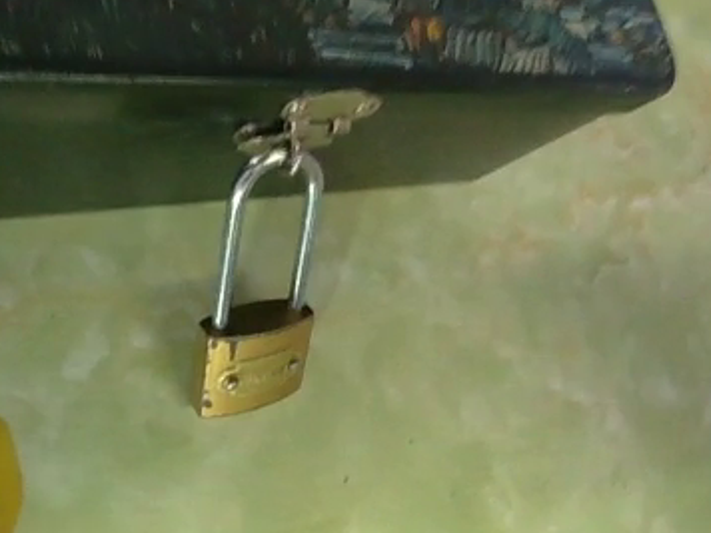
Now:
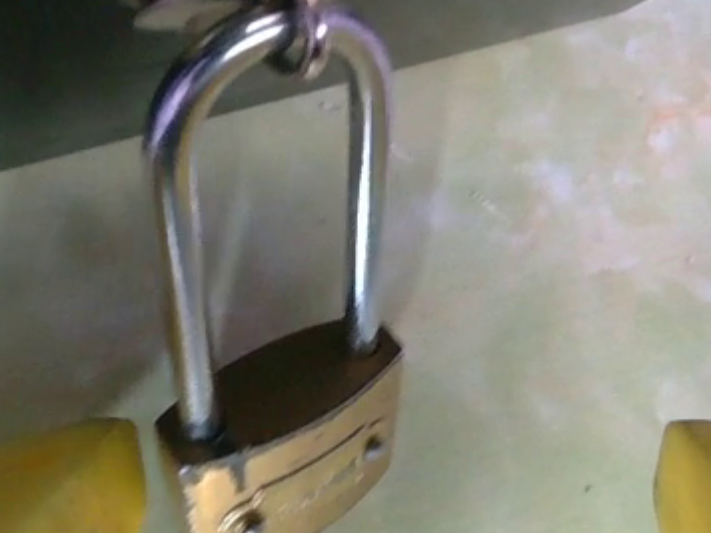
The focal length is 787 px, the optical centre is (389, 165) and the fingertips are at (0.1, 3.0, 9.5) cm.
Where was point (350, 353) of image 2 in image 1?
[289, 309]
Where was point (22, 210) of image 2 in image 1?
[142, 227]
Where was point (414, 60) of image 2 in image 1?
[344, 187]
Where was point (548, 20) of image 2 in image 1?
[422, 178]
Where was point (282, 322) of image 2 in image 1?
[260, 296]
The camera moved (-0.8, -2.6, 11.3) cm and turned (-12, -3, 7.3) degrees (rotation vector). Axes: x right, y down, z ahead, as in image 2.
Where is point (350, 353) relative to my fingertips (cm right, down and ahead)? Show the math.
Match in image 1: (289, 309)
Lens distortion: small
Corrected for the turn = (289, 309) rotated by (12, 3, -7.3) degrees = (340, 151)
Shift in y = 151 - 353 = -202 px
Pixels from centre = 151 - 165 = -14 px
Depth = (focal length * move down - pixels from centre * move ahead) / shift = (787 * (-2.6) - (-14) * 11.3) / (-202) = (-2046.2 - (-158.2)) / (-202) = -1888 / (-202) = 9.3 cm
Right of the camera = (x - centre x) * depth / focal length = (350 - 389) * 9.3 / 787 = -0.5 cm
Down from the camera = (y - centre y) * depth / focal length = (353 - 165) * 9.3 / 787 = 2.2 cm
Offset = (right, down, depth) - fingertips = (-0.5, 2.2, 9.3) - (0.1, 3.0, 9.5) = (-0.6, -0.8, -0.2) cm
Would the fingertips close on that exact spot? yes
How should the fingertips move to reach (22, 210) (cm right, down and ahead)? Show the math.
Match in image 1: (142, 227)
Lens distortion: small
Corrected for the turn = (142, 227) rotated by (12, 3, -7.3) degrees = (186, 90)
Shift in x = 186 - 22 = 164 px
Pixels from centre = 186 - 389 = -203 px
Depth = (focal length * move right - pixels from centre * move ahead) / shift = (787 * (-0.8) - (-203) * 11.3) / 164 = (-629.6 - (-2293.9)) / 164 = 1664.3 / 164 = 10.1 cm
Right of the camera = (x - centre x) * depth / focal length = (22 - 389) * 10.1 / 787 = -4.7 cm
Down from the camera = (y - centre y) * depth / focal length = (210 - 165) * 10.1 / 787 = 0.6 cm
Offset = (right, down, depth) - fingertips = (-4.7, 0.6, 10.1) - (0.1, 3.0, 9.5) = (-4.8, -2.4, 0.6) cm
Would the fingertips close on that exact spot? no
